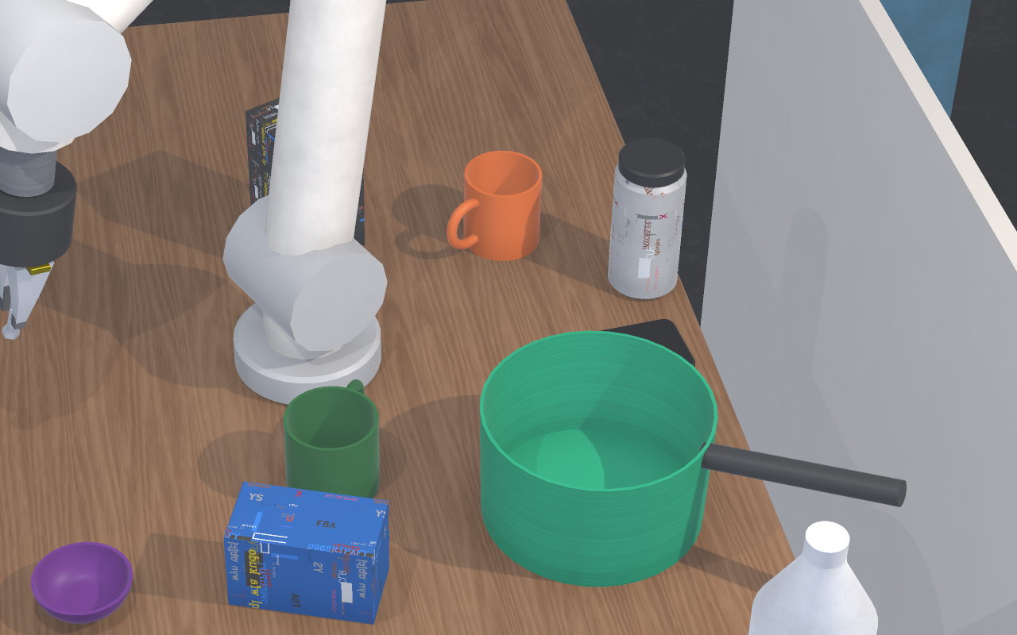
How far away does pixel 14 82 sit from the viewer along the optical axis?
171.5 cm

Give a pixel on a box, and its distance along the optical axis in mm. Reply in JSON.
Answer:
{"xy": [307, 552], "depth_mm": 1906}

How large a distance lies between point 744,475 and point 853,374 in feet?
1.89

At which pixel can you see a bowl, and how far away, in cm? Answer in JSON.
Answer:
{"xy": [82, 582], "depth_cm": 197.2}

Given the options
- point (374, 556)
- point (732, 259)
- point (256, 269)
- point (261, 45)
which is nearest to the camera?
point (374, 556)

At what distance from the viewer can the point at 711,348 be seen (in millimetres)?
3056

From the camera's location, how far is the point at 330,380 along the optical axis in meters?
2.13

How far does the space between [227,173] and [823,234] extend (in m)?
0.64

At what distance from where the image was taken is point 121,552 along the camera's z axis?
1964mm

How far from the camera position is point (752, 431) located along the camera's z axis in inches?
114.48

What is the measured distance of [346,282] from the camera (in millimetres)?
2088

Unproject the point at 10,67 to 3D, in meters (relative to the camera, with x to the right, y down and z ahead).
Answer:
(-0.360, -0.181, 1.711)

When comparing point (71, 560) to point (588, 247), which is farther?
point (588, 247)

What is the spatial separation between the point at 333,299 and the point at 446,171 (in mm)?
375

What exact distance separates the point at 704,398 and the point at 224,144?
680mm

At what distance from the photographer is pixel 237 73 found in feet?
8.38

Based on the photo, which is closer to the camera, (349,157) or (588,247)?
(349,157)

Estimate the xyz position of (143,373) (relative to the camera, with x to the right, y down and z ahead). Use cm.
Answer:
(-33.6, 5.2, 217.9)

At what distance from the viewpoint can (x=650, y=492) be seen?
1.93m
